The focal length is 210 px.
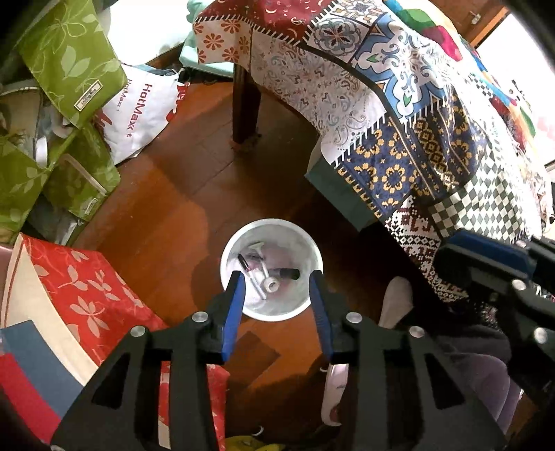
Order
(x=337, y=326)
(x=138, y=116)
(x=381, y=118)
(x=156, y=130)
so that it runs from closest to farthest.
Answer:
(x=337, y=326)
(x=381, y=118)
(x=138, y=116)
(x=156, y=130)

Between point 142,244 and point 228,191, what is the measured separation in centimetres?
29.2

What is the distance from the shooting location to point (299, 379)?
502 mm

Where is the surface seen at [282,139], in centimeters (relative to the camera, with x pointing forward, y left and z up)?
(65.7, -1.5, 27.4)

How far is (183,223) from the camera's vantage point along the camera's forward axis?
544 mm

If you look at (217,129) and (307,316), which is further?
(217,129)

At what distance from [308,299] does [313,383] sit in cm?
37.1

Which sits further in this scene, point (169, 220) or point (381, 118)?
point (169, 220)

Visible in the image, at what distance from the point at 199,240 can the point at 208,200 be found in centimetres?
11.4

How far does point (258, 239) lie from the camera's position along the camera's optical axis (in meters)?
0.492

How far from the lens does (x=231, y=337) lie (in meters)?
0.077

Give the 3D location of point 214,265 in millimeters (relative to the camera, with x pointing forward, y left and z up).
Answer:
(536, 168, -111)

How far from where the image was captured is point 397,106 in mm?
195

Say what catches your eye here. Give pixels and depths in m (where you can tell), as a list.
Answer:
- dark-ended pen (287, 273): 0.506 m
- red flowered box (80, 295)
- pale slipper (334, 392): 0.390 m
- white HotMax bag (138, 107): 0.445 m
- white bin (271, 223): 0.393 m
- patchwork quilt (398, 121): 0.208 m

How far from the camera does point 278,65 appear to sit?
25.6 centimetres

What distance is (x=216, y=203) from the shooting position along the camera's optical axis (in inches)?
22.58

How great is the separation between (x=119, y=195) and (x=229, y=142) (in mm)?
388

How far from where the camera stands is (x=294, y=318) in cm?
54.2
